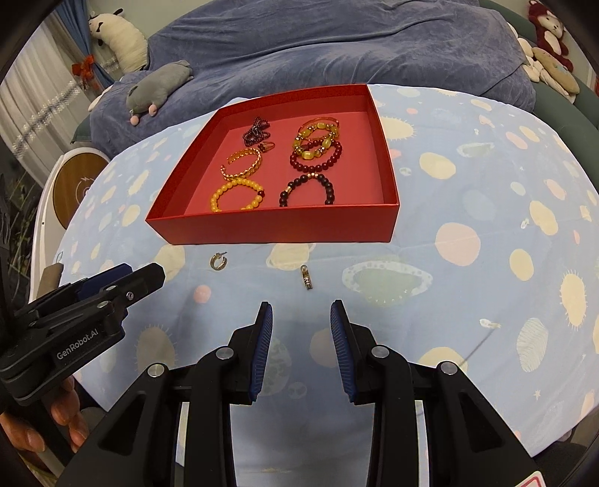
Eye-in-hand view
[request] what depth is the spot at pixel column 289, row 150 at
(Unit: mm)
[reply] Roughly 285 mm
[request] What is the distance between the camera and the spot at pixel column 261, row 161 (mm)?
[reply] Roughly 282 mm
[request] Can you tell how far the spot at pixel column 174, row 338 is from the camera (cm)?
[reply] Roughly 18.9 cm
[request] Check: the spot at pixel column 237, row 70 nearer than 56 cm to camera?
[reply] No
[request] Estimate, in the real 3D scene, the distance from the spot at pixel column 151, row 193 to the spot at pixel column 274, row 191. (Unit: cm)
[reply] Roughly 23.3 cm
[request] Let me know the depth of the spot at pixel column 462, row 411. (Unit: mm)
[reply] Roughly 49 mm
